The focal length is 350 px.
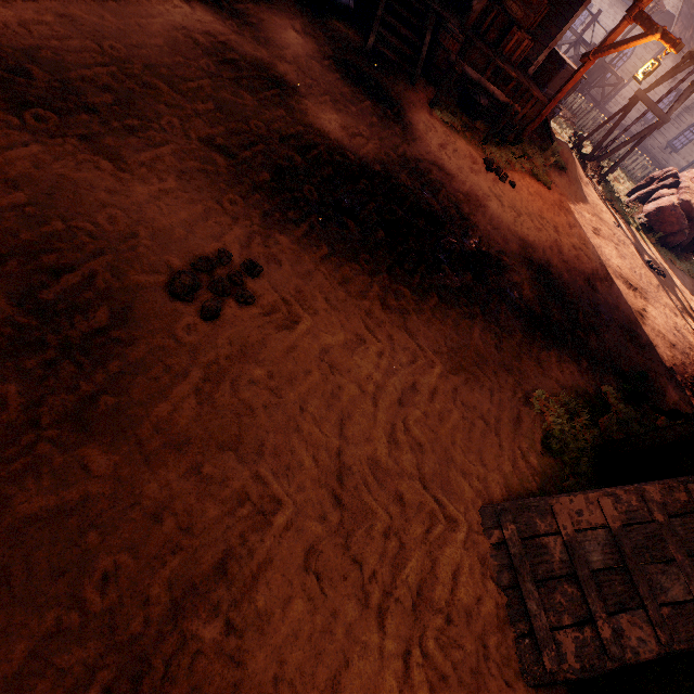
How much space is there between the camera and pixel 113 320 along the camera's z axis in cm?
212

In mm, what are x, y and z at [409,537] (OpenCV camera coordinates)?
(428, 1307, 2383)

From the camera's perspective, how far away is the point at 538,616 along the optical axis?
8.06ft

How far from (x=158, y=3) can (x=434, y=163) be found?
4.25 metres

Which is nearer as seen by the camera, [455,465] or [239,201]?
[455,465]

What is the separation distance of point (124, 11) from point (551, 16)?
1086cm

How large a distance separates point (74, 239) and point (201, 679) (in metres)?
2.53

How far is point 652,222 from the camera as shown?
12711mm

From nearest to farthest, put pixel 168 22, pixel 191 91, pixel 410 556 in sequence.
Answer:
pixel 410 556 < pixel 191 91 < pixel 168 22

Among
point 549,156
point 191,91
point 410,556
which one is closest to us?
point 410,556

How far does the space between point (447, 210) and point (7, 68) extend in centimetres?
488

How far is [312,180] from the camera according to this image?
3.89 meters

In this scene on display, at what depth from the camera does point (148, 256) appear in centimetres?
244

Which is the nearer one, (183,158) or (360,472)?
(360,472)

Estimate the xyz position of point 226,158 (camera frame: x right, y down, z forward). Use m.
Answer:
(-1.17, -1.82, 3.36)

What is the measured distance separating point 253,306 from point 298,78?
166 inches

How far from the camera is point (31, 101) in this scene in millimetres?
2576

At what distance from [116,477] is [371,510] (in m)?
1.52

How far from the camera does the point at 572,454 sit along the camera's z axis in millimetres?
3539

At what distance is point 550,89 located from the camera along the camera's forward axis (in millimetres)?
11055

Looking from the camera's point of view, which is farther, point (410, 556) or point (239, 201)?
point (239, 201)

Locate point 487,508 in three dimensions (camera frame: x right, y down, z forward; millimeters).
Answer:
(1133, 1299, 2799)

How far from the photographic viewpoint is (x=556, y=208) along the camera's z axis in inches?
332
